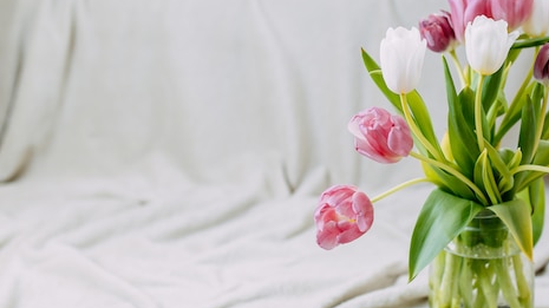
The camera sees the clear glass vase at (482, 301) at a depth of 1.4 meters.
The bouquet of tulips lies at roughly 1.4 meters from the camera.
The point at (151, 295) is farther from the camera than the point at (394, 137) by 0.5 meters.
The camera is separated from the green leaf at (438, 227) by 1.4 meters.
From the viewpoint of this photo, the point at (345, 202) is 1.3 meters away.
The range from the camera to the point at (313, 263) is 1.9 meters.
